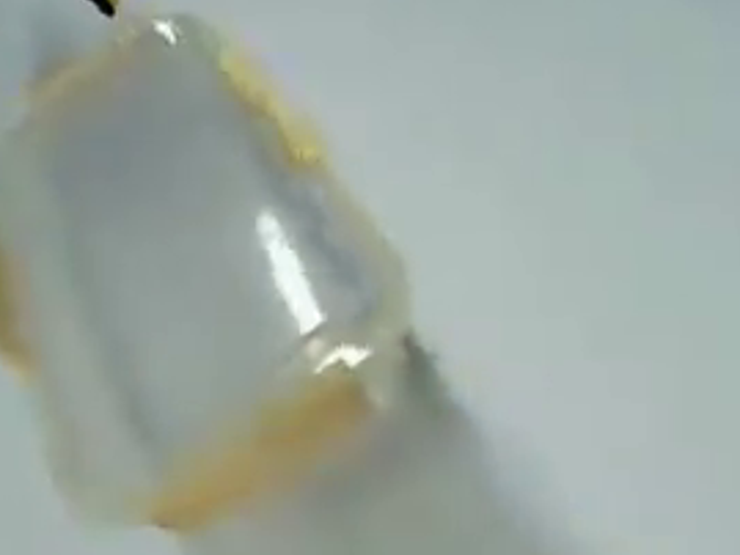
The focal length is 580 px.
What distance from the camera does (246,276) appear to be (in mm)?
236

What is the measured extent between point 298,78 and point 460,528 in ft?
0.730

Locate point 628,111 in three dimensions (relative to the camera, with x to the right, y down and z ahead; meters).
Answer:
(0.117, -0.081, 0.245)

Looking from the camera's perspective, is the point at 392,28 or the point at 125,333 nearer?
the point at 125,333

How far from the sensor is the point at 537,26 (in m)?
0.278

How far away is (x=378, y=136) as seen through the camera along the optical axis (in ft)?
0.843

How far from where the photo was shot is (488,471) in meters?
0.186

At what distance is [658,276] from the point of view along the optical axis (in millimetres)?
207

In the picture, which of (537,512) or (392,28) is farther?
(392,28)

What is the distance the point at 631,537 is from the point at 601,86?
0.201 metres

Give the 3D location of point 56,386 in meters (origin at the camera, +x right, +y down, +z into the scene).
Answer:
(-0.141, 0.043, 0.230)

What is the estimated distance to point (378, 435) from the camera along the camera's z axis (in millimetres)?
198

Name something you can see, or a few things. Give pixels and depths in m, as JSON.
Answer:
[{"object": "container", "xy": [171, 267], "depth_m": 0.245}]

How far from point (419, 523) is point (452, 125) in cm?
16.8

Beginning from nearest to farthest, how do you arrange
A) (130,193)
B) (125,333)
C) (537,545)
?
1. (537,545)
2. (125,333)
3. (130,193)

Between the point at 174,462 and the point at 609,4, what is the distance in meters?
0.314

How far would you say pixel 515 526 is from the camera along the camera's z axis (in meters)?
0.176

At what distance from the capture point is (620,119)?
0.243 meters
